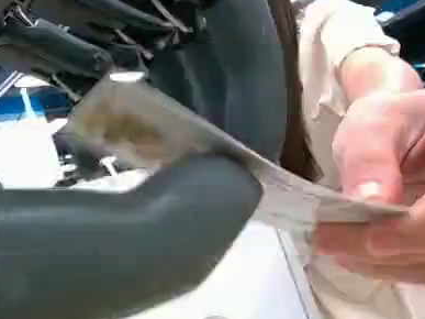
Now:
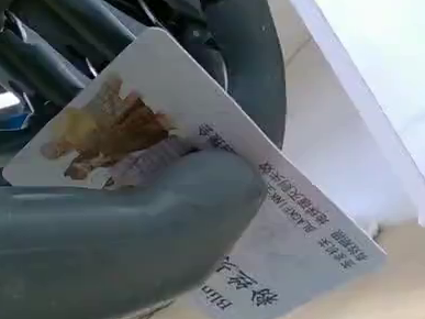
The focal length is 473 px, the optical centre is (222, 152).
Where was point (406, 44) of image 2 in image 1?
[176, 309]
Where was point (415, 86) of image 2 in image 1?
out of view
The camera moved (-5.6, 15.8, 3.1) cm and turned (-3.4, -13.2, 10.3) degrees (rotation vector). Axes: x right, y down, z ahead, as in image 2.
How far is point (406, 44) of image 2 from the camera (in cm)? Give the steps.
In image 1: (176, 309)
Lens distortion: small
Without the rotation = (176, 309) rotated by (3.4, 13.2, -10.3) degrees = (311, 276)
Disparity in y = 276 - 44 = 232 px
Pixels from centre = 276 - 152 = 124 px
Depth = (focal length × move down - pixels from centre × move ahead) / disparity = (473 × 15.8 - 124 × 3.1) / 232 = (7473.4 - 384.4) / 232 = 7089 / 232 = 30.6 cm
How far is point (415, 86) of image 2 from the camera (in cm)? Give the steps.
In image 1: out of view, so can't triangulate
Depth by eye ≈ 29.2 cm
